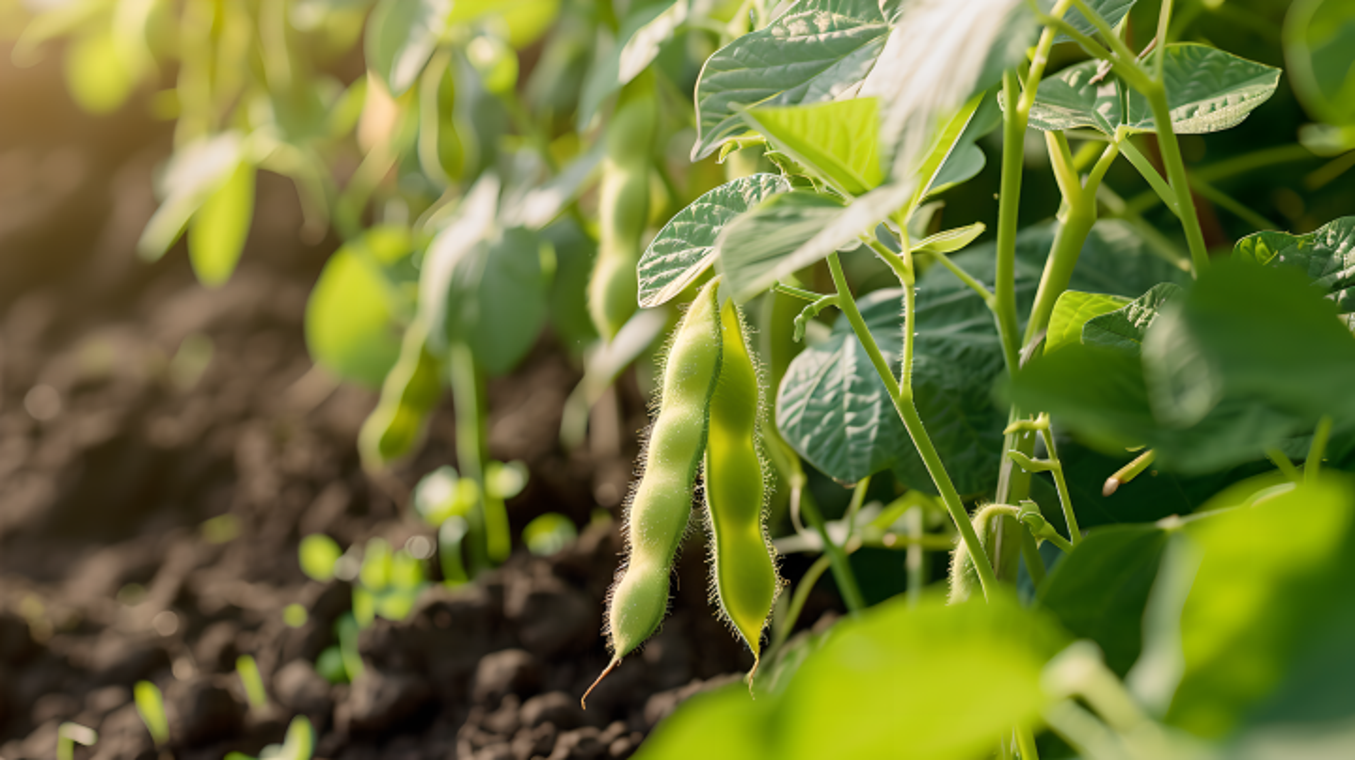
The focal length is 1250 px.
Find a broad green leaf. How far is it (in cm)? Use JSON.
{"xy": [941, 365], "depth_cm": 24.6}
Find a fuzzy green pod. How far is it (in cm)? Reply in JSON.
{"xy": [667, 476], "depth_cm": 19.4}
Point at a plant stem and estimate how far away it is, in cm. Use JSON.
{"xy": [911, 409], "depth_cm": 18.1}
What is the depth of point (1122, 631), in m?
0.159
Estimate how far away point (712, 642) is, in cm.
32.6
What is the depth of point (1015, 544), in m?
0.209
